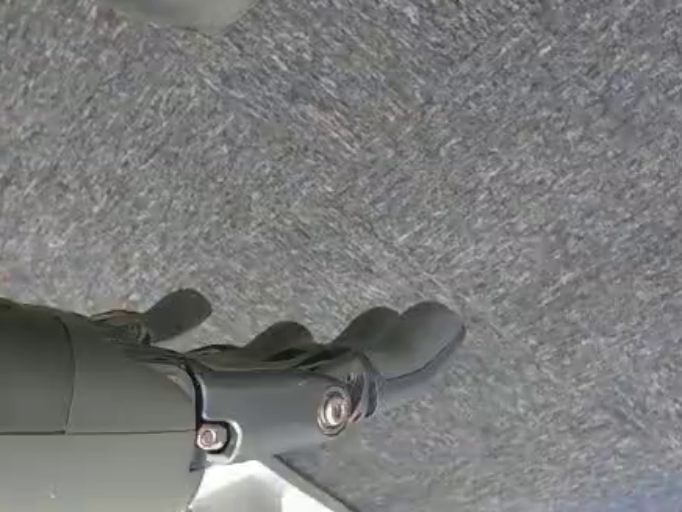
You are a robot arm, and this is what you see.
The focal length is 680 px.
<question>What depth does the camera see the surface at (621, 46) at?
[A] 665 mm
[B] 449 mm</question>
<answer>[A] 665 mm</answer>
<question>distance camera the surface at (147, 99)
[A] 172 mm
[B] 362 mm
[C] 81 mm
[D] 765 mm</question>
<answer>[D] 765 mm</answer>
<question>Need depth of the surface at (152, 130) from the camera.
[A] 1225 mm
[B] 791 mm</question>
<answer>[B] 791 mm</answer>
